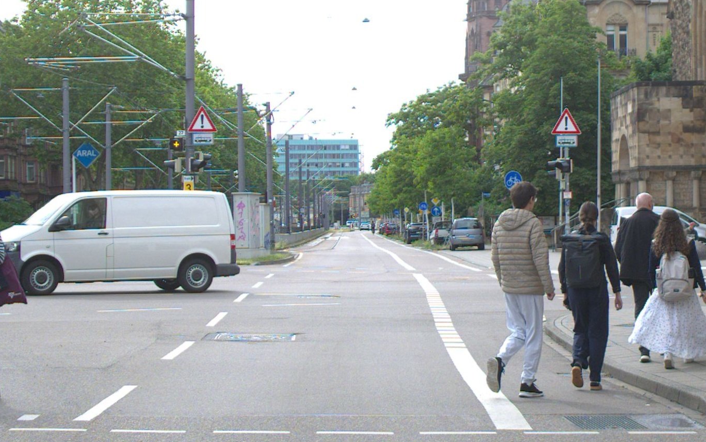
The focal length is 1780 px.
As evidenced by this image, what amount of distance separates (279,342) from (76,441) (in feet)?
33.3

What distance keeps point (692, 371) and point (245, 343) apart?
661cm

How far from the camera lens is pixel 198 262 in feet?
111

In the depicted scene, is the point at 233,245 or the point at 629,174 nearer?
the point at 233,245

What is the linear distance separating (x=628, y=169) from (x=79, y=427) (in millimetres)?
67557

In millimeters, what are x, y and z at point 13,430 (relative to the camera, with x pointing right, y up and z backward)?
(-2327, -1425, -12219)

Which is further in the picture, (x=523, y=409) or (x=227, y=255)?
(x=227, y=255)

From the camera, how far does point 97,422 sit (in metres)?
12.8

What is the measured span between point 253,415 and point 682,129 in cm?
6026

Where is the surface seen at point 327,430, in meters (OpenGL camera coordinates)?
(-0.18, -1.44, -12.33)

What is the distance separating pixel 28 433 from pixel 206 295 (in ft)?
66.0

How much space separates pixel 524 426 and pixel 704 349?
187 inches

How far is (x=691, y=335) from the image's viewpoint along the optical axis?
55.7 feet

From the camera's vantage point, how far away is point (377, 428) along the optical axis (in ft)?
41.4

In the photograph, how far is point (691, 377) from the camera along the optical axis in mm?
16030

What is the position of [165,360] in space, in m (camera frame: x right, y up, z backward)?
(-1.96, -1.44, -18.59)

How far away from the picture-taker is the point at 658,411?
1383 cm

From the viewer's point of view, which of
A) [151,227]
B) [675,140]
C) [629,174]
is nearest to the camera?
[151,227]

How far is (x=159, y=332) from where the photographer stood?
22923 millimetres

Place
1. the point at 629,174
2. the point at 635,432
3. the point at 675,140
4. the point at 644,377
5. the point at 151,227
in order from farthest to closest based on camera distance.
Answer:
the point at 629,174 > the point at 675,140 > the point at 151,227 > the point at 644,377 > the point at 635,432

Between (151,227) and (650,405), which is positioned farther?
(151,227)

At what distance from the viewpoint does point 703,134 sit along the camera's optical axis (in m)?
71.8

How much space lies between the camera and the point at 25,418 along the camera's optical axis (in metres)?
13.0
